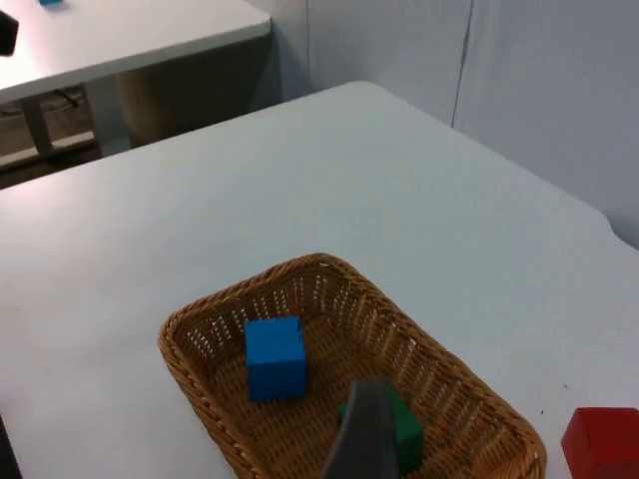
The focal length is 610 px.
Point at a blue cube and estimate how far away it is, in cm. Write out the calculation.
Pixel: (276, 354)
Endpoints: (271, 319), (279, 398)
Apparent size = √((279 - 271)² + (398 - 319)²) = 79 px
True size ≈ 6.9 cm
Distance from the camera = focal length · true size / apparent size = 610 · 6.9 / 79 = 53.3 cm
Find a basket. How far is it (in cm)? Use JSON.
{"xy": [357, 334], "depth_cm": 57.7}
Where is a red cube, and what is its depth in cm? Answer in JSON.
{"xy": [600, 443], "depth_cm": 45.8}
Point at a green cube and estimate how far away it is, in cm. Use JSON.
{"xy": [409, 431], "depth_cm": 44.8}
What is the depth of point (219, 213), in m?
0.755
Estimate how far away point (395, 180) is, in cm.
81.8
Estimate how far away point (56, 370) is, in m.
0.566
